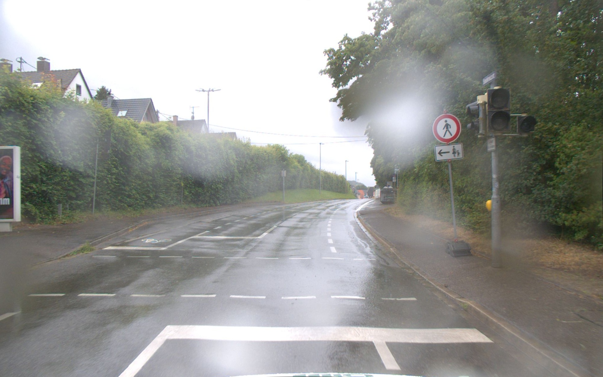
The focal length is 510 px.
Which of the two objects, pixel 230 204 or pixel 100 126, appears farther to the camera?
pixel 230 204

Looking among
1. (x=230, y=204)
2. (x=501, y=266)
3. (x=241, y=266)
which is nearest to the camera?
(x=501, y=266)

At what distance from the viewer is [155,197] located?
2603 cm

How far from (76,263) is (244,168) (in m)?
31.9

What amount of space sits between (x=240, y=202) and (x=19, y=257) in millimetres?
31467

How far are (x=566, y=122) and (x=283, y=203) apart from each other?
4055cm

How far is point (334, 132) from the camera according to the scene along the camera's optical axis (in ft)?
36.4

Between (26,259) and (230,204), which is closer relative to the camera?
(26,259)

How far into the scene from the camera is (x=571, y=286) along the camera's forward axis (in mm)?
7154

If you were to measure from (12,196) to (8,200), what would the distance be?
0.14 metres

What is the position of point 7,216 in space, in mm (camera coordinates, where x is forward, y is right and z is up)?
(13034, -7677, -773)

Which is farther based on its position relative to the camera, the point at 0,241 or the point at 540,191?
the point at 0,241

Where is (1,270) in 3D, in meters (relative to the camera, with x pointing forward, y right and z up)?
(8.95, -5.38, -1.43)

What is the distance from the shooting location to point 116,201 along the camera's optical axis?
21629 mm

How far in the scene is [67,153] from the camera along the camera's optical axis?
57.4ft

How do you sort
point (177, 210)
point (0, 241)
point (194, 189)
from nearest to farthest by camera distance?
point (0, 241), point (177, 210), point (194, 189)

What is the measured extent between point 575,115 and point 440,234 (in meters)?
5.38

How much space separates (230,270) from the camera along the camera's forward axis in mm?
9389

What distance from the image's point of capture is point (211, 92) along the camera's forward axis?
123 ft

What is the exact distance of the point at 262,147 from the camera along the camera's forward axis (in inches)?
2009

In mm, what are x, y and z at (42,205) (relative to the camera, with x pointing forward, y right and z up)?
(16768, -8729, -641)

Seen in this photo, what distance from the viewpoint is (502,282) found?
7.83 metres

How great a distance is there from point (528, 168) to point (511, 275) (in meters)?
3.78
